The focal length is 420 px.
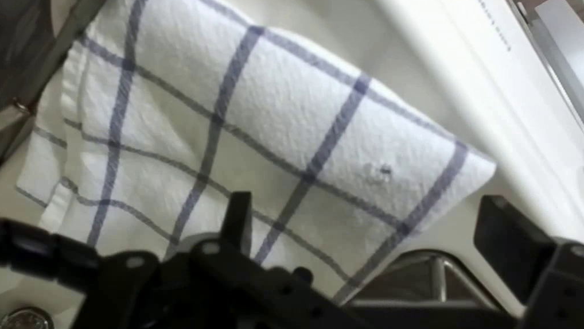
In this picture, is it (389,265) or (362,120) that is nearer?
(362,120)

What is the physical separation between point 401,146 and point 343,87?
0.092ft

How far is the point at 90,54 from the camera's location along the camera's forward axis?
16.3 centimetres

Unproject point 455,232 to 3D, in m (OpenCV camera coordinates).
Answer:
(0.079, 0.033, 0.205)

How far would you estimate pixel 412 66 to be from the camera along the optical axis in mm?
153

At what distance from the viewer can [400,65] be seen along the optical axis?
153 mm

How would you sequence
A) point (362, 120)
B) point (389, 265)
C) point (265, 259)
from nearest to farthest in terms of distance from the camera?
1. point (362, 120)
2. point (265, 259)
3. point (389, 265)

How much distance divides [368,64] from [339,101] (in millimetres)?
23

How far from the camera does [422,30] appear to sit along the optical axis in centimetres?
14.8

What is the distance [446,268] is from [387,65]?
4.51 inches

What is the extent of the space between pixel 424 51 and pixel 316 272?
0.323 ft

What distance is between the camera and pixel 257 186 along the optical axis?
16.7 centimetres

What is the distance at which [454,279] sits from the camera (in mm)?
214

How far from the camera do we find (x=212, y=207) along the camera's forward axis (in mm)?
181

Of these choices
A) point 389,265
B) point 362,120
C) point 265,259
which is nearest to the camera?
point 362,120

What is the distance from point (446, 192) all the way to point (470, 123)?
0.034m

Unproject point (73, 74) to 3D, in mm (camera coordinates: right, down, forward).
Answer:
(-88, -36, 169)

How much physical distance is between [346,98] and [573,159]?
16.8 cm

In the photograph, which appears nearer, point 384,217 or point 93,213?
point 384,217

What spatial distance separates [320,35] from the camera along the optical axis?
15.2cm

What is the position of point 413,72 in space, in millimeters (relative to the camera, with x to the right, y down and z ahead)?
(44, -33, 154)

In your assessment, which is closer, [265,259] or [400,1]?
[400,1]

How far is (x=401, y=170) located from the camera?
0.144m
